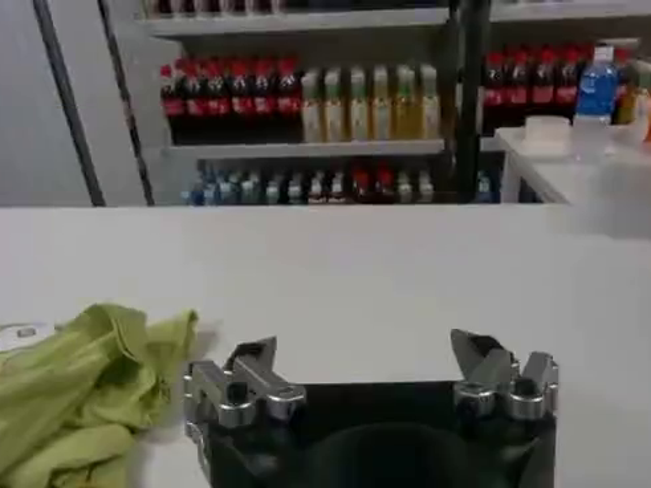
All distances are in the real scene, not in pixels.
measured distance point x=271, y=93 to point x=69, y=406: 119 centimetres
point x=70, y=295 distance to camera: 50 centimetres
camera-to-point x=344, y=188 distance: 143 centimetres
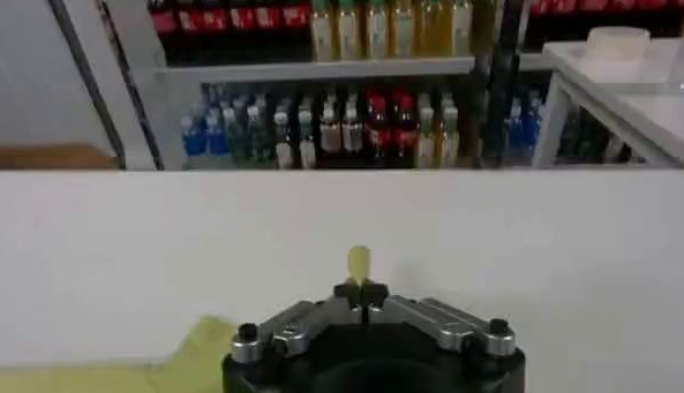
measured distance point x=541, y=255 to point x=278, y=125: 97 centimetres
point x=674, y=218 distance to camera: 31 centimetres
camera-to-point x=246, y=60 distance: 107 centimetres
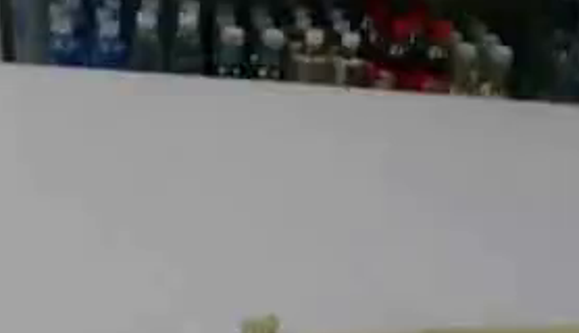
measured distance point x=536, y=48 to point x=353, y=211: 105 centimetres
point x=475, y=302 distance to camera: 32 centimetres
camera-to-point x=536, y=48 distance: 130 centimetres
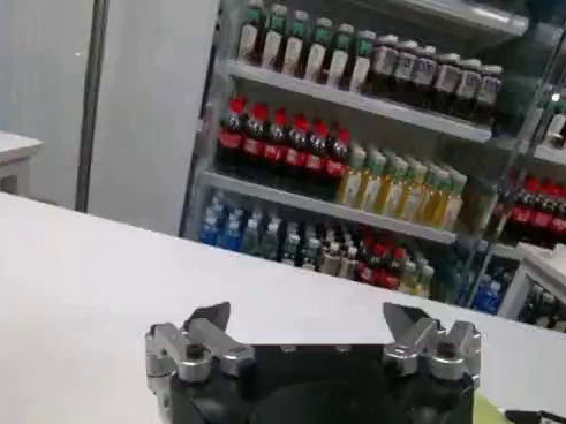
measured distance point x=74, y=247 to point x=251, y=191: 80 centimetres
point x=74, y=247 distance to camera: 48 centimetres
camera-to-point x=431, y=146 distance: 158 centimetres
